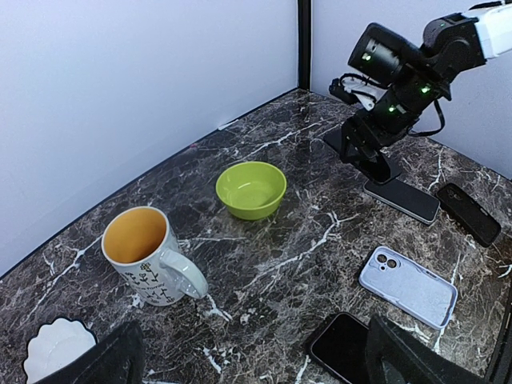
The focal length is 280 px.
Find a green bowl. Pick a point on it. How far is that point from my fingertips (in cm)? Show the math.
Where the fingertips would meet: pixel (256, 338), depth: about 9.2 cm
Green bowl: pixel (251, 187), depth: about 48.8 cm
Forward = object depth - fingertip depth = 48.8 - 9.2 = 39.6 cm
Right of the fingertips: about 0.1 cm
Down from the fingertips: about -6.5 cm
Straight-line distance = sqrt(forward^2 + right^2 + down^2) = sqrt(39.6^2 + 0.1^2 + (-6.5)^2) = 40.1 cm
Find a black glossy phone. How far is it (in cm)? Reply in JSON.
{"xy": [337, 350], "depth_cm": 27.8}
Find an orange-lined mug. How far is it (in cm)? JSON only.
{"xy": [139, 242], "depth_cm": 34.7}
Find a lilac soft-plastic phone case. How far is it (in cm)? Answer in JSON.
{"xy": [406, 284], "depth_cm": 33.4}
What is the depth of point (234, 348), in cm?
30.5
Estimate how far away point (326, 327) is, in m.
0.301
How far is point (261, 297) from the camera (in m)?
0.354
